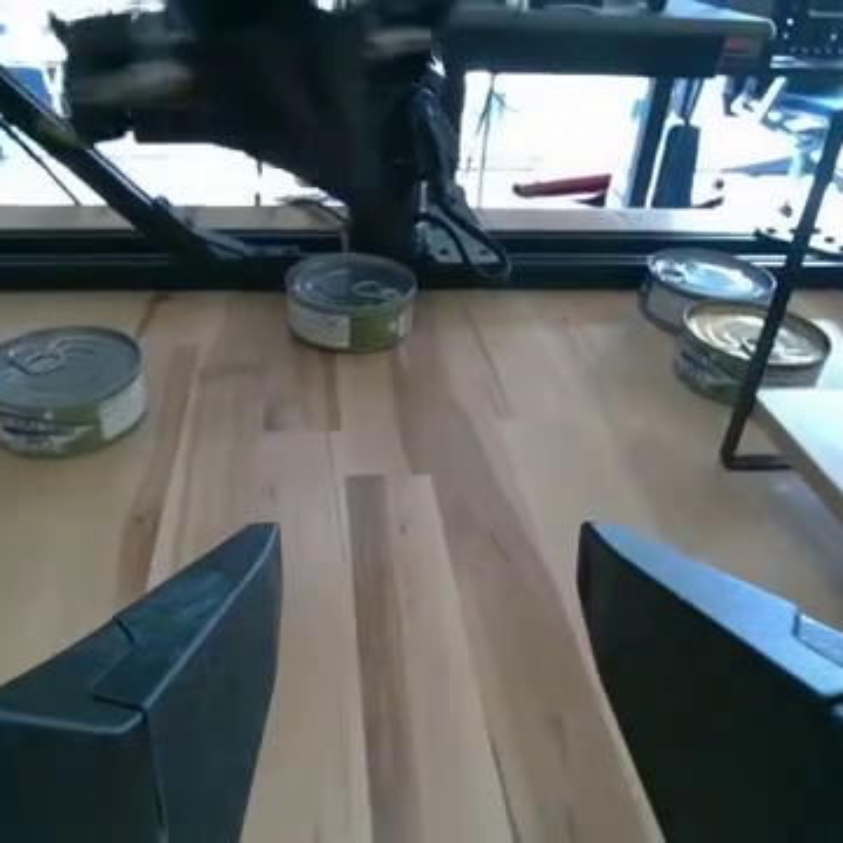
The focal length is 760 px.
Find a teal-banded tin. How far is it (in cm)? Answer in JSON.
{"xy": [57, 382], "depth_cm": 39.1}
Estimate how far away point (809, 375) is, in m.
0.441
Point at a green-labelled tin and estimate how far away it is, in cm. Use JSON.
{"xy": [352, 291], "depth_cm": 49.3}
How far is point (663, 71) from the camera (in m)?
0.870
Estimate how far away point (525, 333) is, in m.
0.519
